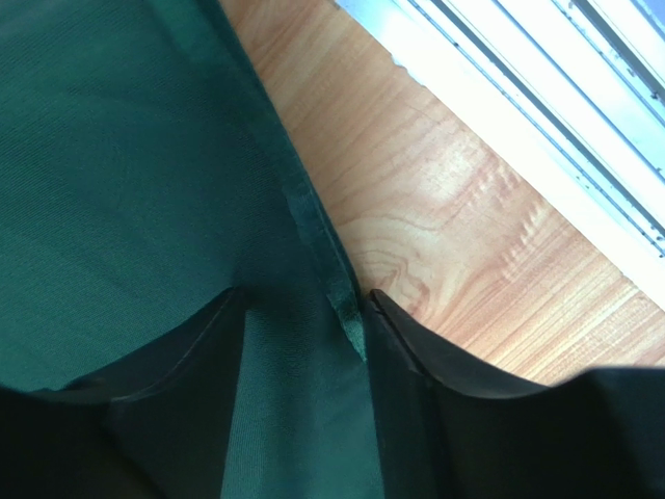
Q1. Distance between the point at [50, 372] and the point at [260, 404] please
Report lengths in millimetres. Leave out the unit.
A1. 77

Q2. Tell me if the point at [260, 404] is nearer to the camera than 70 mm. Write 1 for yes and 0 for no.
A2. 0

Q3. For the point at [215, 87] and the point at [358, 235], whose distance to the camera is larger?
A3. point at [358, 235]

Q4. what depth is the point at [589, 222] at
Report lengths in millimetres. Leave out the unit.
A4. 150

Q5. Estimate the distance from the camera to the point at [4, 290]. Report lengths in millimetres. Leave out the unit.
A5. 140

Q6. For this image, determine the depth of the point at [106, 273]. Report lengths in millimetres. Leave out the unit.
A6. 141

